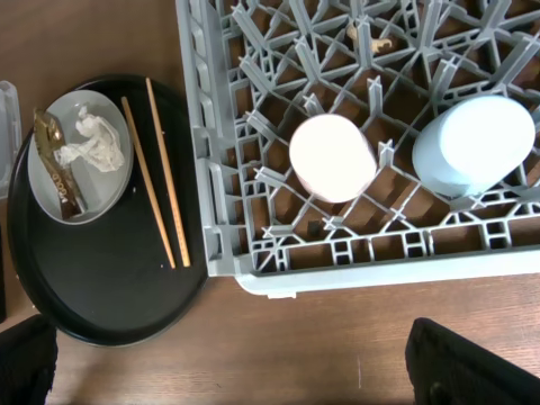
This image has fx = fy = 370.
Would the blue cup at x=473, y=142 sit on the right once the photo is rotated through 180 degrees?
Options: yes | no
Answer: no
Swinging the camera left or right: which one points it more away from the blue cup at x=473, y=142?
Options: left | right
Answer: left
